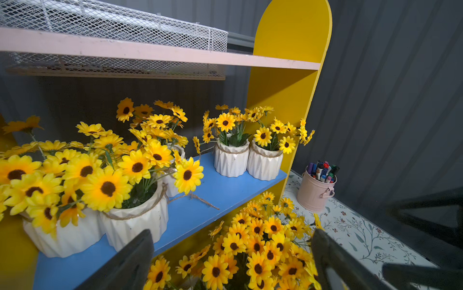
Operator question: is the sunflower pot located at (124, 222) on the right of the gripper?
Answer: Nope.
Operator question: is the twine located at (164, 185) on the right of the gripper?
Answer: Nope.
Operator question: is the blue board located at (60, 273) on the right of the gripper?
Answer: Nope.
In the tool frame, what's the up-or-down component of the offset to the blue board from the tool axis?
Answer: Looks like 6.0 in down.
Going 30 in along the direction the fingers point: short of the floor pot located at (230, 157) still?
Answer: Nope.
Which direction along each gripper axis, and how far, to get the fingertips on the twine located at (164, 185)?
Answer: Using the gripper's own axes, the move from the fingertips to the twine located at (164, 185) is 4.5 in left, 3.7 in down and 6.1 in forward.
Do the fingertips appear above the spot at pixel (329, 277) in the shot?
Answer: Yep.
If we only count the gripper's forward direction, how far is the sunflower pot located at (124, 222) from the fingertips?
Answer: Roughly 3.5 in.
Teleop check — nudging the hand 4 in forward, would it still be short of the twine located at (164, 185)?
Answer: Yep.
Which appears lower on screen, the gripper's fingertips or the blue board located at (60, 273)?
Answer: In the picture, the blue board located at (60, 273) appears lower than the gripper's fingertips.
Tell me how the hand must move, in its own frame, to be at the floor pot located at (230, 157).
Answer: Move 0.1 in left, 4.6 in down and 10.9 in forward.
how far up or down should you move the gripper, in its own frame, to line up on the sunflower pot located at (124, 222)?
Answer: Move the gripper 3.9 in down.
